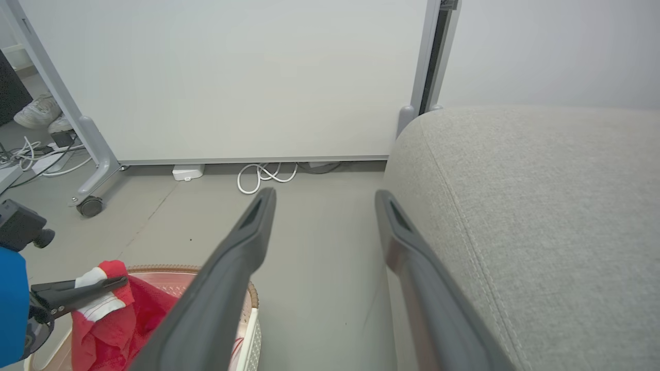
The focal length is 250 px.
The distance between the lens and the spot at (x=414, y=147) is 37.5 cm.
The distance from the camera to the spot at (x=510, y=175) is 25.6 cm.
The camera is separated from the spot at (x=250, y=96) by 68.3 cm.
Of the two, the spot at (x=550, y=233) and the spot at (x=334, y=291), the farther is the spot at (x=334, y=291).
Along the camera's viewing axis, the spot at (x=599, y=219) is 19.8 cm out.
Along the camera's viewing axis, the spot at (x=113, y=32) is 58.0 cm out.
